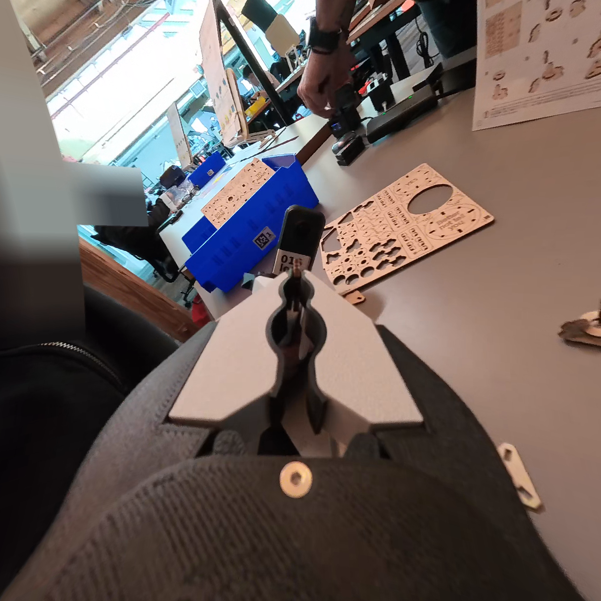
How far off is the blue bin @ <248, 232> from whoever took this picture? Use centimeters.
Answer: 49.2 centimeters.
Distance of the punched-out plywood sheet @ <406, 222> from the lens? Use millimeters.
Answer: 332 millimeters.
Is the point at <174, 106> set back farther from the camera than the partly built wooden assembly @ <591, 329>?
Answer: Yes.
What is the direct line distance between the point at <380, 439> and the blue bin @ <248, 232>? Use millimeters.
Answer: 473 millimeters.
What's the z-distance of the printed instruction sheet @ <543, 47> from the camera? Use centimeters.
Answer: 27.8 centimeters.
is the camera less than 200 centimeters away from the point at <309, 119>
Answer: Yes.
